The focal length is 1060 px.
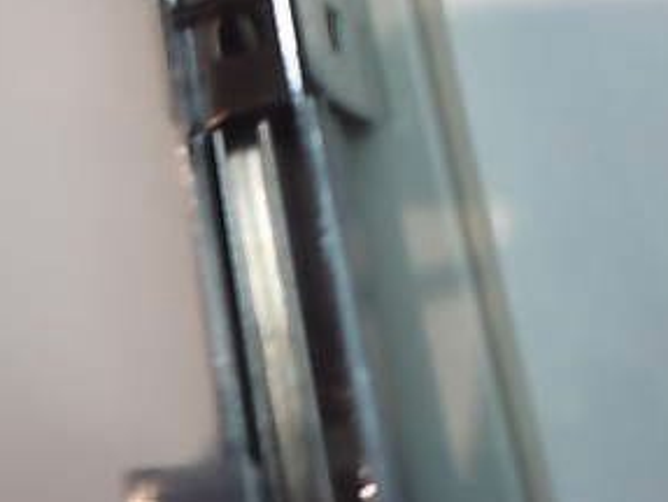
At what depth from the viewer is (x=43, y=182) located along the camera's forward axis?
155 millimetres

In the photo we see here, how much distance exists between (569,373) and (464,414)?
0.01 m

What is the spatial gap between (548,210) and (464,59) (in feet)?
0.07

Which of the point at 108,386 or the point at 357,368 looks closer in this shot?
the point at 357,368

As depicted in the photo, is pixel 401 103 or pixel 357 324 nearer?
pixel 357 324

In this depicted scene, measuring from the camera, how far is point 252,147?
0.373ft

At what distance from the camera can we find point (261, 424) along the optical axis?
10.6cm

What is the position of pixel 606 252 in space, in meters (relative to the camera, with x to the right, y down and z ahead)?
(0.033, 0.000, 0.127)

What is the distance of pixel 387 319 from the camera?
132 millimetres

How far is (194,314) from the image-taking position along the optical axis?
146mm

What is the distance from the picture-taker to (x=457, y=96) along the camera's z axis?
0.439 ft

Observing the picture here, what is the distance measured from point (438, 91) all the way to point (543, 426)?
0.142 ft

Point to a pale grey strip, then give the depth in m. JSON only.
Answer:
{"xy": [254, 307], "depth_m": 0.109}

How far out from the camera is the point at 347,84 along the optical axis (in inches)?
4.82

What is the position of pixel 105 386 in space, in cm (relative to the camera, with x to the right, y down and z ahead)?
(-3.2, 1.9, 15.0)

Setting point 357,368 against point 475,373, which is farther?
point 475,373

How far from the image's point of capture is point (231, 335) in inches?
4.28

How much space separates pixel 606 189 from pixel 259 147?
0.143 ft
